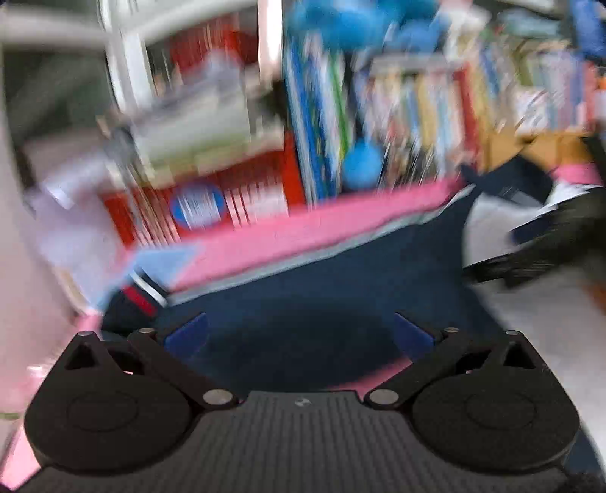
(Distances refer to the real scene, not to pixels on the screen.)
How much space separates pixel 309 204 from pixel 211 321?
255 millimetres

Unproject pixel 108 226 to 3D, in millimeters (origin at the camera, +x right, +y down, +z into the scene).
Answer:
(-355, -35, 428)

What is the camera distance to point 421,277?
22.4 centimetres

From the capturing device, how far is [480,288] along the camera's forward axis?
191 millimetres

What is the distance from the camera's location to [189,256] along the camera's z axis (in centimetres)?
37.6

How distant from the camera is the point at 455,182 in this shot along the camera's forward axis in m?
0.42

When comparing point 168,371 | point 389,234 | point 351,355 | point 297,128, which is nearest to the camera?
point 168,371

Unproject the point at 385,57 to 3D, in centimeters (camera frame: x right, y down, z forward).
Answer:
(13.9, -31.5, 38.1)

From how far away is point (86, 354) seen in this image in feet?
0.23

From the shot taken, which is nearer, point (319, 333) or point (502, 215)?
point (319, 333)

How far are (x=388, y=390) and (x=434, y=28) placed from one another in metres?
0.57

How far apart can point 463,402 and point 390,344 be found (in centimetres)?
13.0

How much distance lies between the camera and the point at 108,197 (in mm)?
411

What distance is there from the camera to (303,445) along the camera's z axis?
4.4 centimetres

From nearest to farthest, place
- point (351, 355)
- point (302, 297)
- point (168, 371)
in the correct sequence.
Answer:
point (168, 371) → point (351, 355) → point (302, 297)

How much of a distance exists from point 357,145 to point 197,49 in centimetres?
30.5

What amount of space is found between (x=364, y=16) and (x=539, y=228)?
40.4 centimetres

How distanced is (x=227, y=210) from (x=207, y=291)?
0.19 meters

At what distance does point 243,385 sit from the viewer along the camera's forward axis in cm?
16.8

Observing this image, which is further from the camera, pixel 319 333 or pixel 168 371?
pixel 319 333

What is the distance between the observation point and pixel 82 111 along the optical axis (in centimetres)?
38.3

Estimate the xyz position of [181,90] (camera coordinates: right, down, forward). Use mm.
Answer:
(-176, -227, 339)

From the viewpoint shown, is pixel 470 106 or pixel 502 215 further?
pixel 470 106
